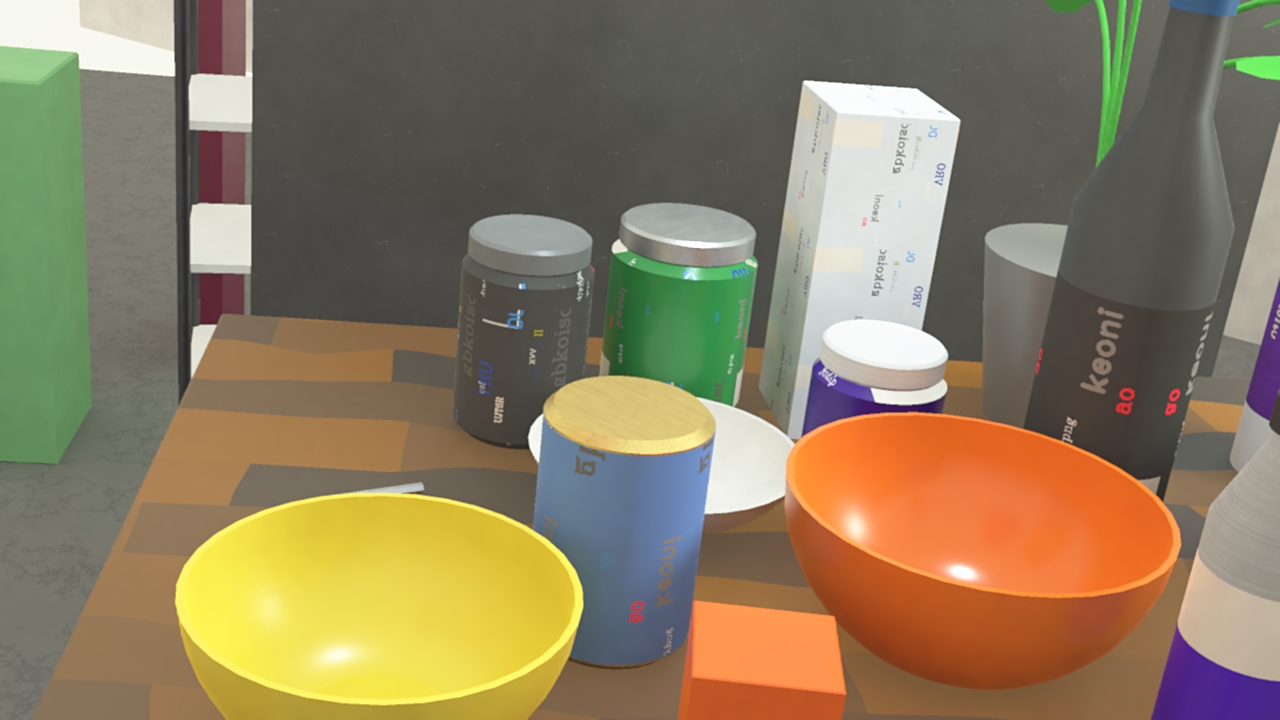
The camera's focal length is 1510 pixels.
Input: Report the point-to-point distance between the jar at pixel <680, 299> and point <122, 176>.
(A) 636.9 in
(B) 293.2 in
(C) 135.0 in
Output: C
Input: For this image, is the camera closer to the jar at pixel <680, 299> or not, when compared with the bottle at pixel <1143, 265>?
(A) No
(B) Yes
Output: A
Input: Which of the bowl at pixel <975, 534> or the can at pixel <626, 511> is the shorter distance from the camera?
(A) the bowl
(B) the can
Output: B
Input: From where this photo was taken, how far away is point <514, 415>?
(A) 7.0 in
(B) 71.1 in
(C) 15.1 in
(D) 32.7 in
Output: D
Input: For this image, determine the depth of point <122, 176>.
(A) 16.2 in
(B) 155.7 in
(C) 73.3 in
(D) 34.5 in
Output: B
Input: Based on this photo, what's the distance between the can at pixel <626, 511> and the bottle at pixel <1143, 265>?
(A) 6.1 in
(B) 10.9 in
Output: B
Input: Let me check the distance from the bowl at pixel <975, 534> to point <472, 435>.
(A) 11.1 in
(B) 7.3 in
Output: A
